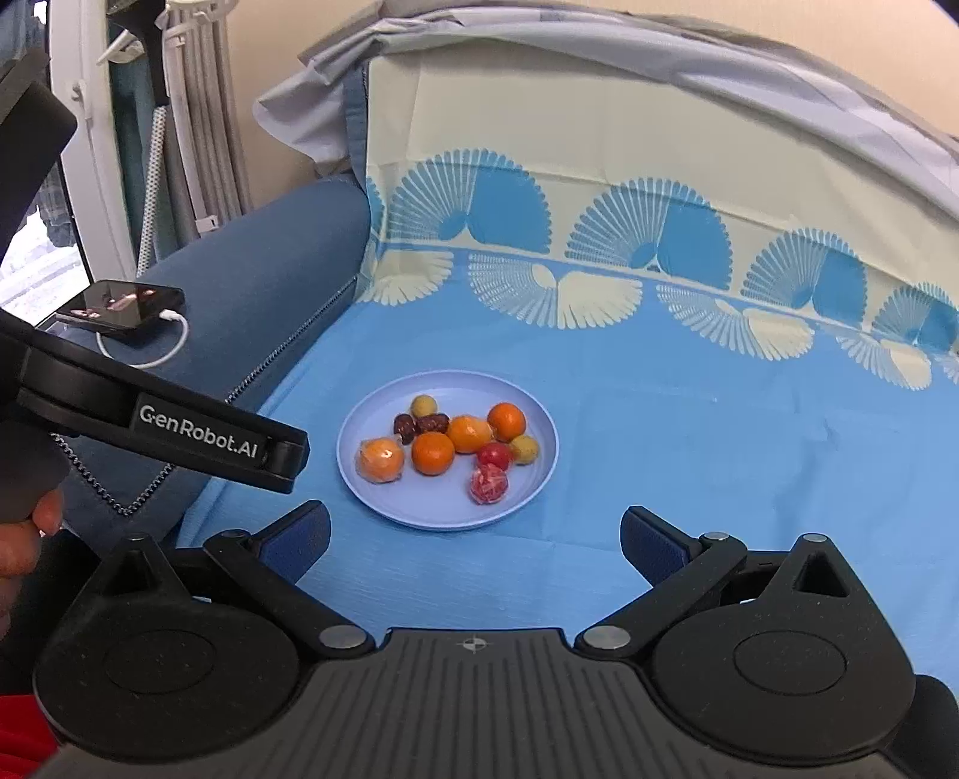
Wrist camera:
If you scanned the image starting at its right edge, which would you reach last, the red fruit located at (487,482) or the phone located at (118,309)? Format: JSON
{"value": "the phone"}
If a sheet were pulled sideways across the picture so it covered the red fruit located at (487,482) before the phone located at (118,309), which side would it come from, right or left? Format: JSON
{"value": "right"}
